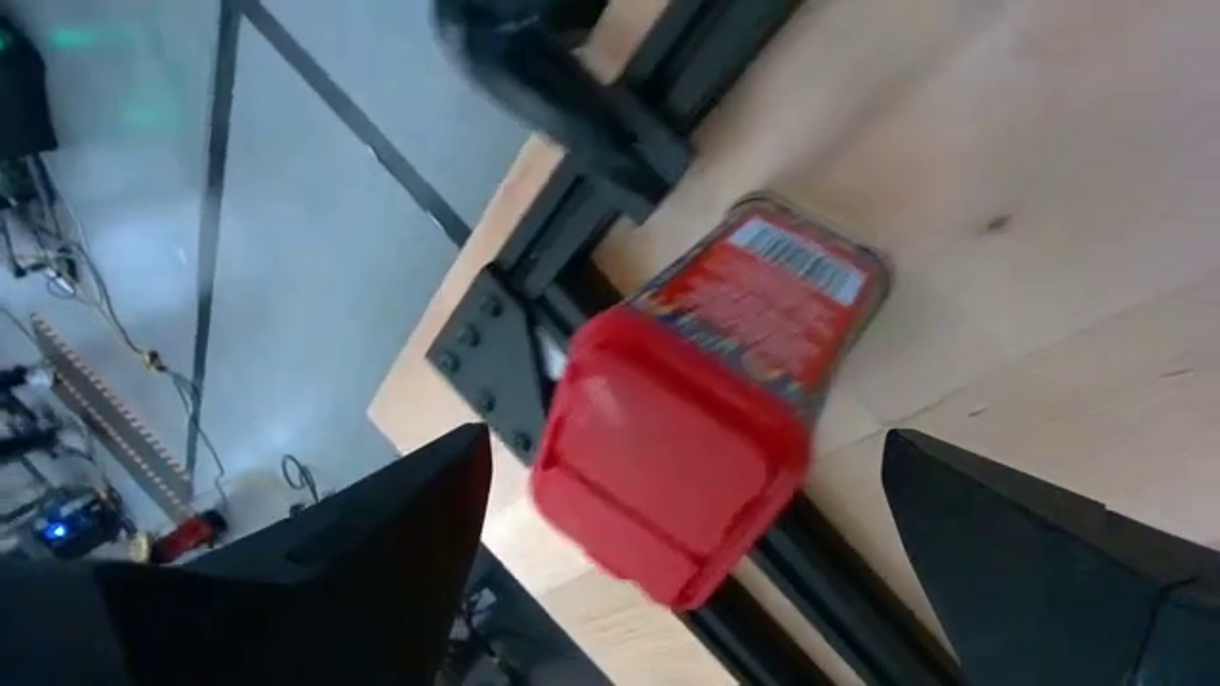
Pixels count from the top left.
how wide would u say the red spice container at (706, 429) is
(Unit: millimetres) 44
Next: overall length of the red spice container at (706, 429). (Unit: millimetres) 97
